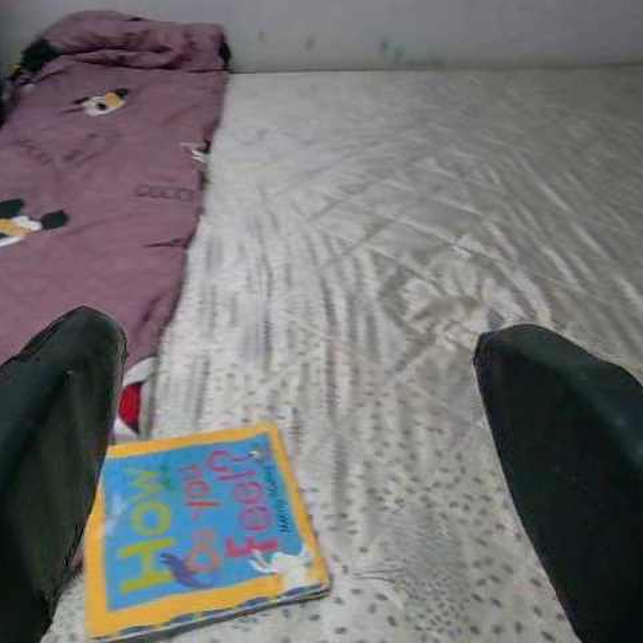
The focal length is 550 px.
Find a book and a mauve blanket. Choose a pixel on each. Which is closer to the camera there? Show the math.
Book: at (200, 536), depth ≈ 46.0 cm
Mauve blanket: at (73, 213), depth ≈ 85.3 cm
Comparison: 46.0 < 85.3
Closer: book
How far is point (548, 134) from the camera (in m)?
1.088
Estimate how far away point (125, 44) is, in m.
1.292
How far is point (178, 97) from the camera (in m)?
1.179
